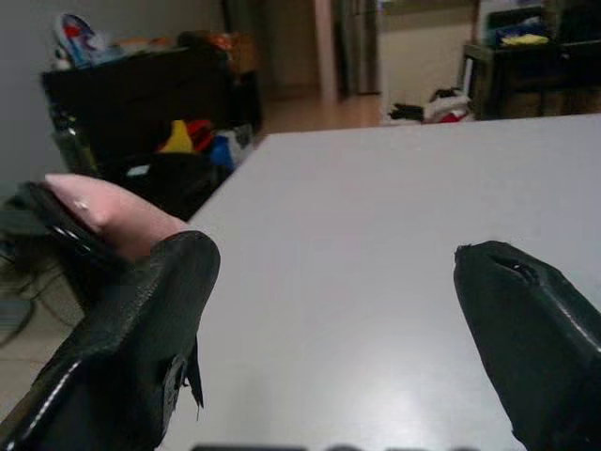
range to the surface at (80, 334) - 0.061 metres.
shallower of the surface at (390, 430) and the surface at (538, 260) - The surface at (538, 260).
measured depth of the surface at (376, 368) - 0.255 metres.
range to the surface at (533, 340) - 0.070 metres.
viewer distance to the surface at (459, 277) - 0.100 metres.
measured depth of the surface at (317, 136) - 0.754 metres.
